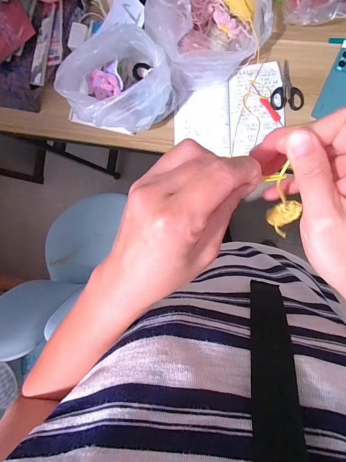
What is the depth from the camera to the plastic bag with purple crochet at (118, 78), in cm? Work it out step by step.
Edges: (53, 84), (171, 85)
Physical size across the line of sight ≈ 26.4 cm
Size in the image = √((171 − 53)² + (85 − 84)²) = 118 px
Focal length ≈ 260 px
Depth = focal length × physical size ÷ size in the image = 260 × 26.4 ÷ 118 = 58.2 cm
